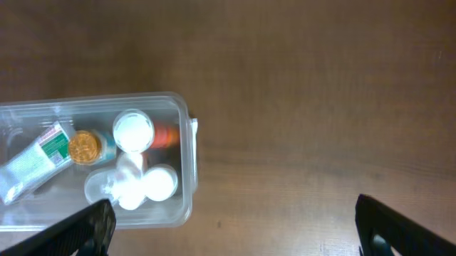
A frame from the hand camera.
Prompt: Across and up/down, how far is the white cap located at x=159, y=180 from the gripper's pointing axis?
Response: Left by 6.3cm, then down by 6.5cm.

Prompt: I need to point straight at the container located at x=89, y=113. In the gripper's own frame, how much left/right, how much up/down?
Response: Left by 20.8cm, then down by 5.4cm.

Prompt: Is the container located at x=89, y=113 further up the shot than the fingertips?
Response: Yes.

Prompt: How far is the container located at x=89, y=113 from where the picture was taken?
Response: 34.7cm.

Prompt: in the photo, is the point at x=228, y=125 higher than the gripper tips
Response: Yes.

